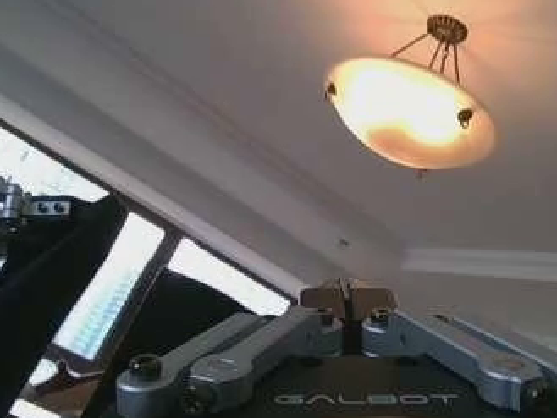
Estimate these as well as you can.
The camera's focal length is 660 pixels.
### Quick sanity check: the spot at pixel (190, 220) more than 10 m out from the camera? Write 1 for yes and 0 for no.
0

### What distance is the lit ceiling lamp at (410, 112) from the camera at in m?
around 1.90 m

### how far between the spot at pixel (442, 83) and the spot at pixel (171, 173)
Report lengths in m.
around 2.83 m

